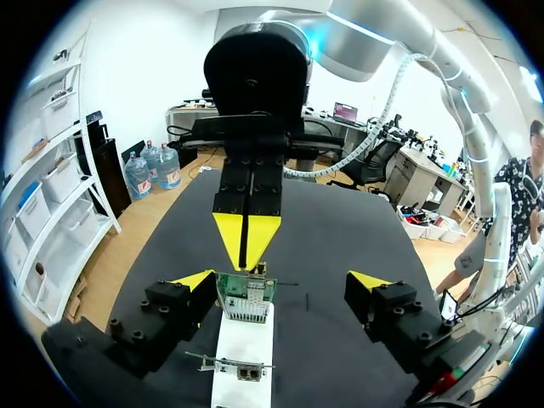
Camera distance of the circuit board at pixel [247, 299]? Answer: Approx. 0.5 feet
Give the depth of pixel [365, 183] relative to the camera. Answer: Approx. 5.1 feet
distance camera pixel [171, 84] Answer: Approx. 5.7 feet
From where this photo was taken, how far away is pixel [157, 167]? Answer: Approx. 5.1 feet
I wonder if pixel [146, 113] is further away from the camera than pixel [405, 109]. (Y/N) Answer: N
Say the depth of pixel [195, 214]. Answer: Approx. 1.3 feet
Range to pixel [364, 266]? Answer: Approx. 1.1 feet
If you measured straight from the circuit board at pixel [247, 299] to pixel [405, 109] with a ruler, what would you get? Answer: Approx. 11.1 feet
